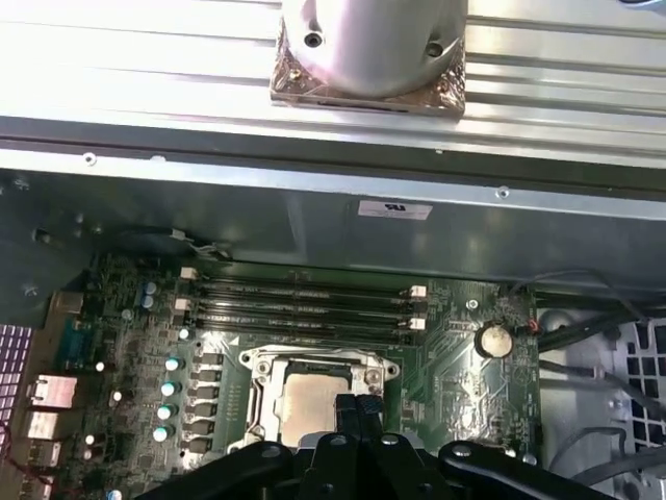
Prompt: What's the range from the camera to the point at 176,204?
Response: ~7.8 in

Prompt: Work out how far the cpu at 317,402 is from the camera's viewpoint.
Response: ~10.0 in

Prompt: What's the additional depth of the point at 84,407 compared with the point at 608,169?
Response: ~4.5 in

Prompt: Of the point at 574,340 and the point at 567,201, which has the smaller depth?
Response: the point at 567,201

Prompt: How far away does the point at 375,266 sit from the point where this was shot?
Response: ~10.9 in

